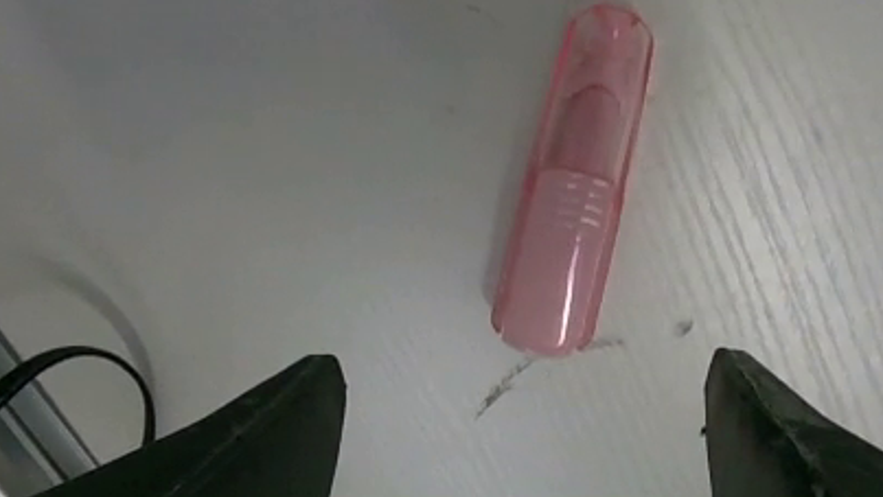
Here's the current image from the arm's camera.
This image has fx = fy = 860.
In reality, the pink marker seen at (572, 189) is 2.4cm wide.
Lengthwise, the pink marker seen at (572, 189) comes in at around 8.6cm.
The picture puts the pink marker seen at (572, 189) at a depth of 20.3cm.
